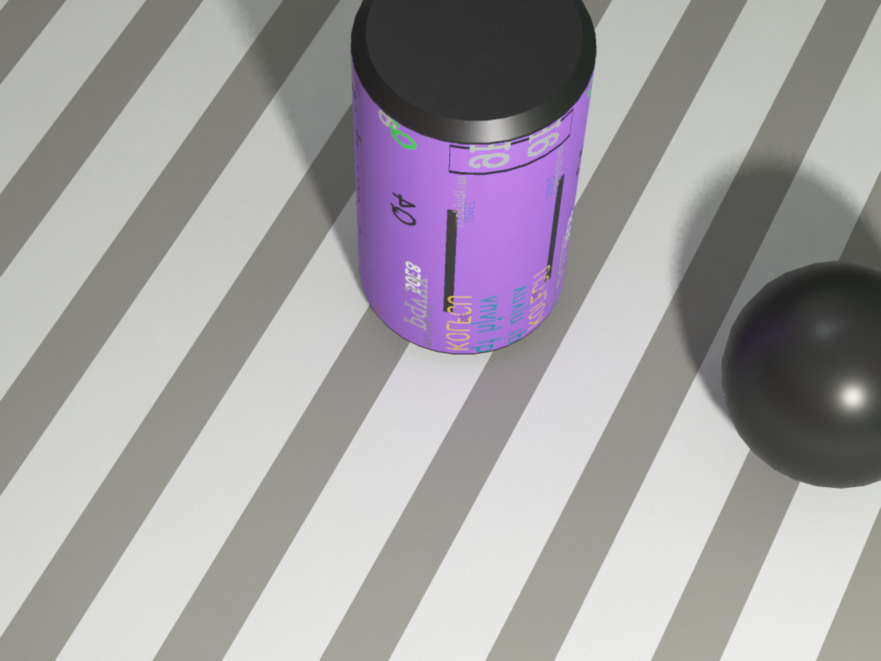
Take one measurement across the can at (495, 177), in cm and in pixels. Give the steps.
Actual span ≈ 6.4 cm
Edge pixels: (355, 177), (577, 177)
Span in the image = 577 - 355 = 222 px
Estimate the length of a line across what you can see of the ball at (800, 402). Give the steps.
Actual span ≈ 6.2 cm
Edge pixels: (800, 268), (800, 481)
Span in the image = 481 - 268 = 213 px
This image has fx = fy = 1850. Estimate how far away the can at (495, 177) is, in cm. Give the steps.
Distance = focal length × actual span / span in the image = 1850 × 6.4 / 222 = 53.3 cm
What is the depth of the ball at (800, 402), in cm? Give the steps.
Distance = focal length × actual span / span in the image = 1850 × 6.2 / 213 = 53.8 cm
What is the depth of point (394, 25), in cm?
49.4
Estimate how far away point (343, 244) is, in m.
0.604
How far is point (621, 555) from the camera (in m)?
0.552
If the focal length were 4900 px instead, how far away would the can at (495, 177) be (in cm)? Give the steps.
Distance = focal length × actual span / span in the image = 4900 × 6.4 / 222 = 141.3 cm
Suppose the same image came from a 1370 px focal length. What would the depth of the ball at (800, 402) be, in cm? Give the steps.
Distance = focal length × actual span / span in the image = 1370 × 6.2 / 213 = 39.9 cm
